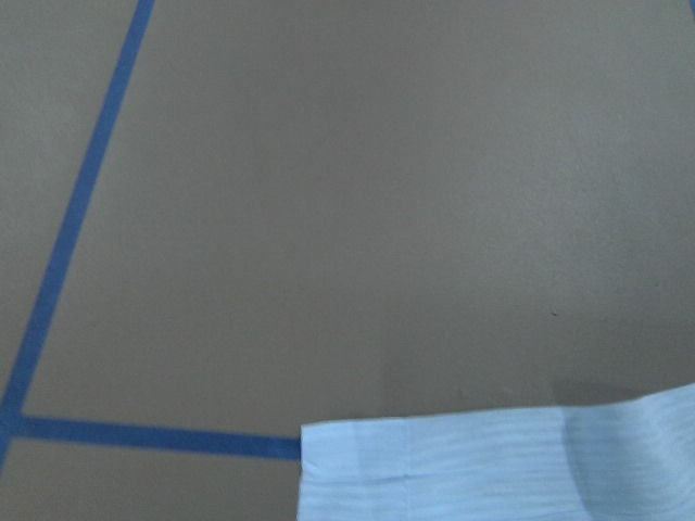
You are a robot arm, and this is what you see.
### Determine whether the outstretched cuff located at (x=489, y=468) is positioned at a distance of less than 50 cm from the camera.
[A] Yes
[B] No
A

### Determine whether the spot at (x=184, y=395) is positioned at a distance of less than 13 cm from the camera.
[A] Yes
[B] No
B

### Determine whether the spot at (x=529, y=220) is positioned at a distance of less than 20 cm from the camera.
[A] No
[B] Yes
A

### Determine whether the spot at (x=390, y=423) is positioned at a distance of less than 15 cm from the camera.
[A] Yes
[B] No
B

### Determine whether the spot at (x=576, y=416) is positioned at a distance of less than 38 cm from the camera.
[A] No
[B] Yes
B

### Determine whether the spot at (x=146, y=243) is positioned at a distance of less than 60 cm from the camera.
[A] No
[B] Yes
B

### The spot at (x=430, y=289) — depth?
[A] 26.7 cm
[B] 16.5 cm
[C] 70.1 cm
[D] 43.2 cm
A

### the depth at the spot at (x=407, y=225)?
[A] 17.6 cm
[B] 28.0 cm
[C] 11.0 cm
B

